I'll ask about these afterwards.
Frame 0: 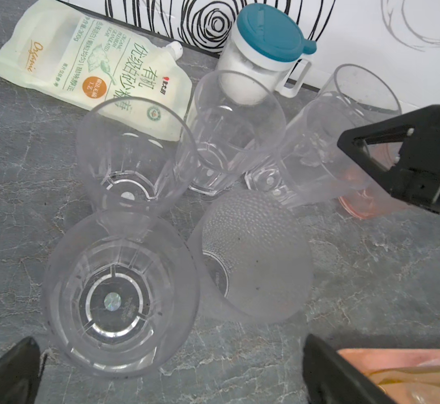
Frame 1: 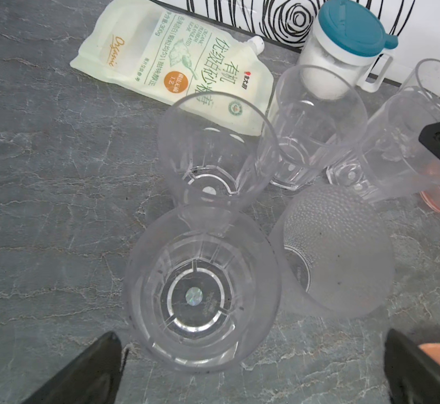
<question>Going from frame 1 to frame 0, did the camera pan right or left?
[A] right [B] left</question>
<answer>A</answer>
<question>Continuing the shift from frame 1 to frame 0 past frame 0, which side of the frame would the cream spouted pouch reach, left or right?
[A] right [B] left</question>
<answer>B</answer>
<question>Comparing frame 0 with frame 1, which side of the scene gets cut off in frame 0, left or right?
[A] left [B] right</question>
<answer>A</answer>
